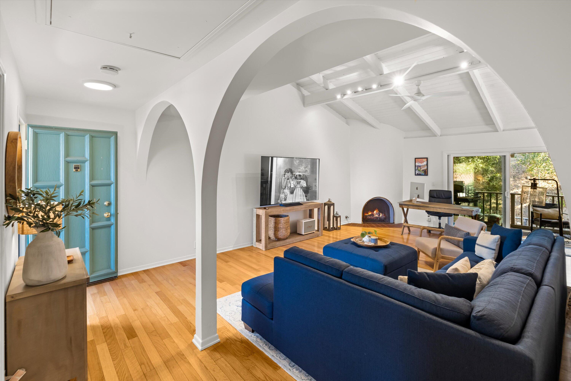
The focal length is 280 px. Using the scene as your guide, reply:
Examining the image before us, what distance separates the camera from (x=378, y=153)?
7379mm

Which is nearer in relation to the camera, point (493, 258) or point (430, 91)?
point (493, 258)

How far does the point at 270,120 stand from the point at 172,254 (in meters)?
3.04

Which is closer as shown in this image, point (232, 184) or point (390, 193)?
point (232, 184)

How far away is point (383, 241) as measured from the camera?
3666 mm

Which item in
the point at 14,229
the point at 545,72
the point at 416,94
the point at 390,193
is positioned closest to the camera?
the point at 545,72

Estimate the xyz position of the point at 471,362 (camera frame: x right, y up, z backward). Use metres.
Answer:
(0.75, -0.69, -1.11)

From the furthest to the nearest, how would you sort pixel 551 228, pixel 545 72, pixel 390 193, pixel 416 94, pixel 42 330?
1. pixel 390 193
2. pixel 551 228
3. pixel 416 94
4. pixel 42 330
5. pixel 545 72

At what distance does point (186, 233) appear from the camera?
14.7 ft

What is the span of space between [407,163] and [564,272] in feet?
17.4

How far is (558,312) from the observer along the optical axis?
1.72 m

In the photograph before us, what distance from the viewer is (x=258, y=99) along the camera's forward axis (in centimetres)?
527

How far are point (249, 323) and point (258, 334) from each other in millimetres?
128

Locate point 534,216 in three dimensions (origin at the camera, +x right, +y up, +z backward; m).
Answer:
(4.98, -0.53, -5.52)

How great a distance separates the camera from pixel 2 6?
139 centimetres

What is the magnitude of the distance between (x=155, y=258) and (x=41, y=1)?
11.5 ft

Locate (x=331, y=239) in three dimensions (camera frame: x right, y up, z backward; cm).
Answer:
(95, -103, -573)

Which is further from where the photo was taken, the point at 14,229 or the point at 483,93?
the point at 483,93

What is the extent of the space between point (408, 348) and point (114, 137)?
3990 mm

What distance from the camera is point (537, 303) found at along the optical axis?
51.5 inches

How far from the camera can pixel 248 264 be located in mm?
4297

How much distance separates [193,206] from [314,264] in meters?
3.11

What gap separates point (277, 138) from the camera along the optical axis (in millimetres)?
5629
